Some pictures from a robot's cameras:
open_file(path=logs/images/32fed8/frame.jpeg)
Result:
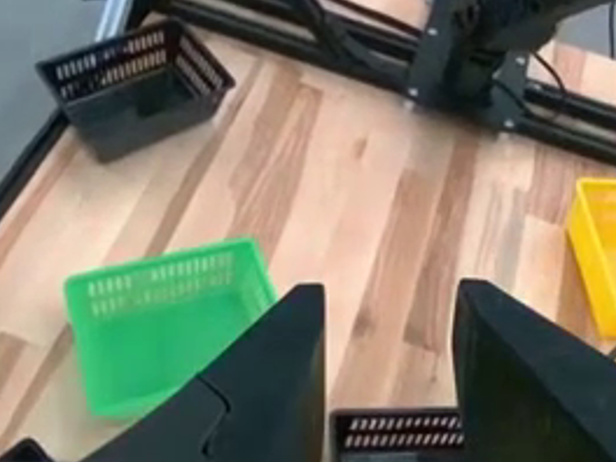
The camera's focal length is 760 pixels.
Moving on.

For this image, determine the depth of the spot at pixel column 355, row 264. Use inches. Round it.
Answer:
27
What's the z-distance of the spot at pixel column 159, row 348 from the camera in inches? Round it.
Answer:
25
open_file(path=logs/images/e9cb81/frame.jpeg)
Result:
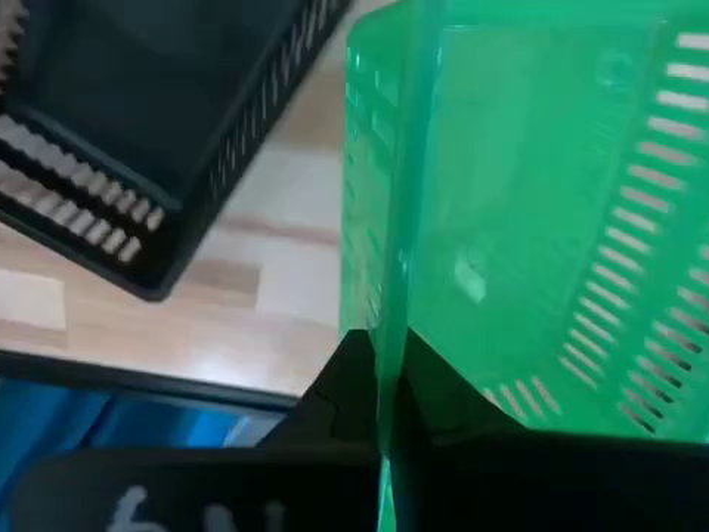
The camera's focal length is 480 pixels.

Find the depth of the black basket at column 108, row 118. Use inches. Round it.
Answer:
8
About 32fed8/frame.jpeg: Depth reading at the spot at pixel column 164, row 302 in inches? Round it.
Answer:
26
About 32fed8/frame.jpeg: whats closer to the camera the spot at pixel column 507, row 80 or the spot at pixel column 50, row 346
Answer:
spot at pixel column 50, row 346
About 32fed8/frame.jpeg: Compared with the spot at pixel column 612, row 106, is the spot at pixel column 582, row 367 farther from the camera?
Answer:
no
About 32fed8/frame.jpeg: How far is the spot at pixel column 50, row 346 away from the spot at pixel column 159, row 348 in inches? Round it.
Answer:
3
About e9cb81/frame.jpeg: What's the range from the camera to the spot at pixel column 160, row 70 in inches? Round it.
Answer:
7
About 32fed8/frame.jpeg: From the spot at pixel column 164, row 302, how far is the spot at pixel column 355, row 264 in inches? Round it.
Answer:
7
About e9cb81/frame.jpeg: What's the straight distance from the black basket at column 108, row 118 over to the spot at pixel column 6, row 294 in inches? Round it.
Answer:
5
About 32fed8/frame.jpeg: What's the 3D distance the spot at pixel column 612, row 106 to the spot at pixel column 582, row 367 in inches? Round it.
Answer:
34
